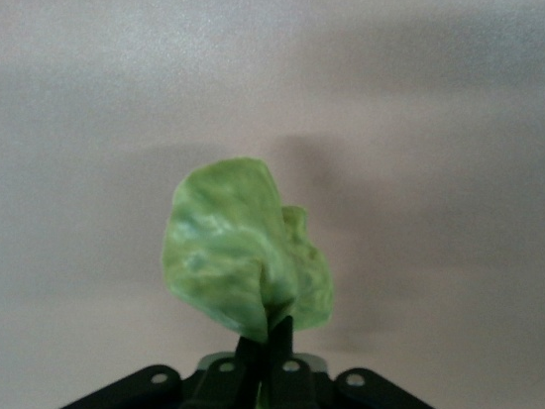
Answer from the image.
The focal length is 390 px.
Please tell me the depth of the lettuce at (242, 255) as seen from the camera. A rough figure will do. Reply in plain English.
The distance from the camera to the lettuce at (242, 255) is 14 centimeters.
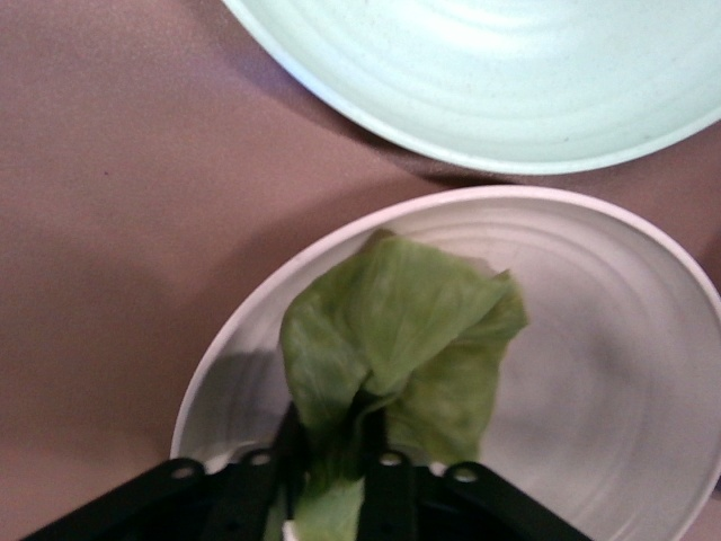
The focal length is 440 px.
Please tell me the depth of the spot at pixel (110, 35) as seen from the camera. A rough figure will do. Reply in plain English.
The distance from the camera to the spot at pixel (110, 35) is 11 centimeters.
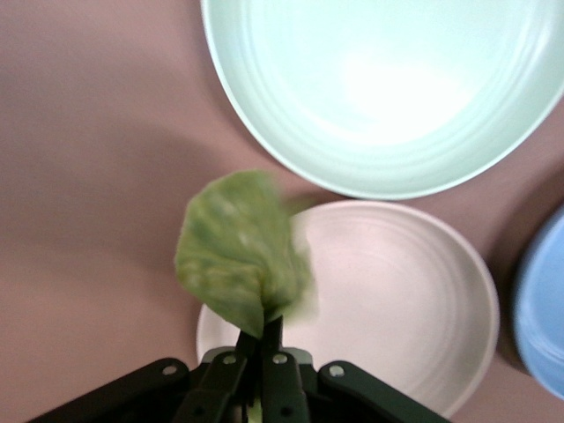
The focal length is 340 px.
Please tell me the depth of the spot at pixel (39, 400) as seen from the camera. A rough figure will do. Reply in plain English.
The distance from the camera to the spot at pixel (39, 400) is 25 centimeters.
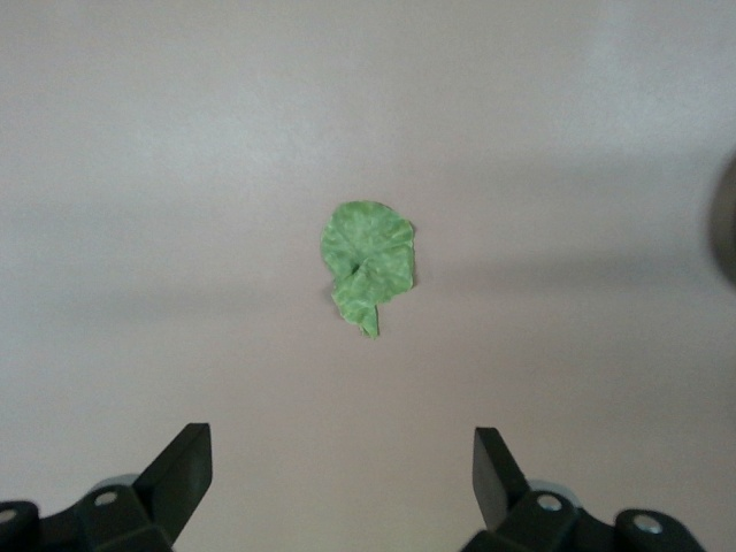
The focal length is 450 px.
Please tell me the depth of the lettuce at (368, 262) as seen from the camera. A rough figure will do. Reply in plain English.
The distance from the camera to the lettuce at (368, 262) is 47 centimeters.
